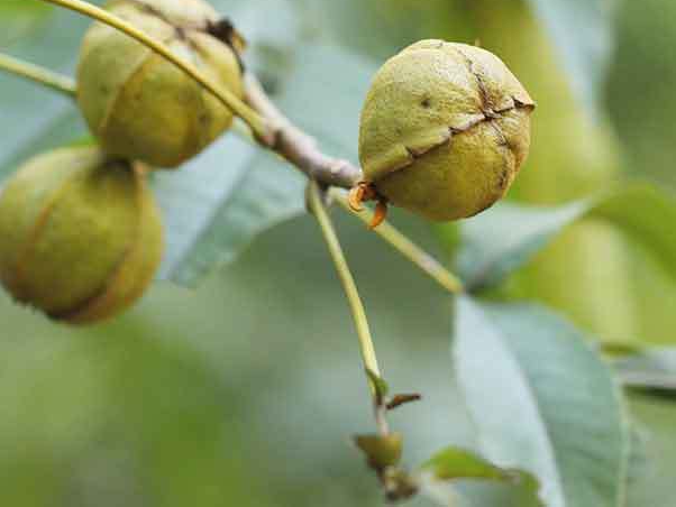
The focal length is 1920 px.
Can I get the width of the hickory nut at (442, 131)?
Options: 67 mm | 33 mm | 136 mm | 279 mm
33 mm
